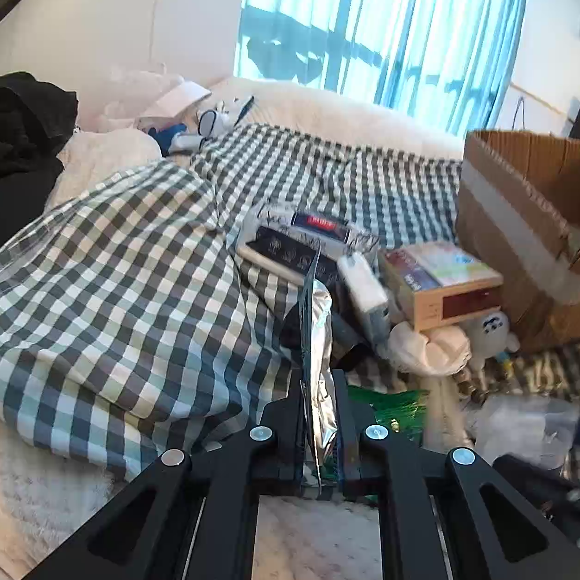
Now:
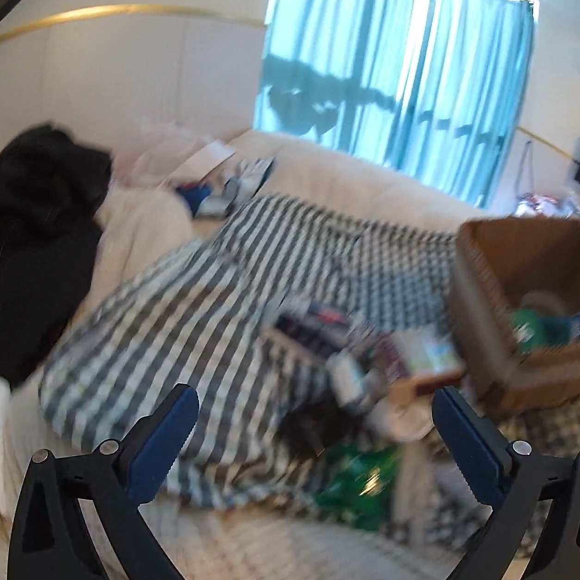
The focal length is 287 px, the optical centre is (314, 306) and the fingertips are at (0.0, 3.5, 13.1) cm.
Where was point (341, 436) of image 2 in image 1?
[350, 370]
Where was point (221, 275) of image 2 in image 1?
[185, 183]
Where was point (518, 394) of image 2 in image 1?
[563, 316]
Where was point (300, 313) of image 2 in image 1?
[285, 220]
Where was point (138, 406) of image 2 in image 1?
[58, 336]
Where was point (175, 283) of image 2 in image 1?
[126, 192]
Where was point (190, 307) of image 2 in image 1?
[143, 218]
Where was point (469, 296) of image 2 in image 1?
[490, 199]
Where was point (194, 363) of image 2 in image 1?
[143, 282]
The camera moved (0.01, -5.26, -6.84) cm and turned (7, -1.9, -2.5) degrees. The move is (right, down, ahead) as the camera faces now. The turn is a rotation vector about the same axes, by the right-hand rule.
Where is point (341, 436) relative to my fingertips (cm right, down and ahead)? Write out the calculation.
Same point in image 1: (350, 370)
Lens distortion: too large to triangulate
Depth by eye ≈ 25.4 cm
Right of the camera ≈ 2.6 cm
Down from the camera ≈ 12.4 cm
Offset = (right, down, depth) − fingertips = (2.6, 12.4, 25.4) − (0.0, 3.5, 13.1) = (2.6, 8.9, 12.3) cm
Between the fingers? no
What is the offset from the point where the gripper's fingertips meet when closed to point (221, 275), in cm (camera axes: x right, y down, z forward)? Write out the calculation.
Same point in image 1: (185, 183)
Lens distortion: too large to triangulate
Depth by eye ≈ 30.2 cm
Right of the camera ≈ -10.3 cm
Down from the camera ≈ -3.4 cm
Offset = (right, down, depth) − fingertips = (-10.3, -3.4, 30.2) − (0.0, 3.5, 13.1) = (-10.3, -6.9, 17.1) cm
Between the fingers? no
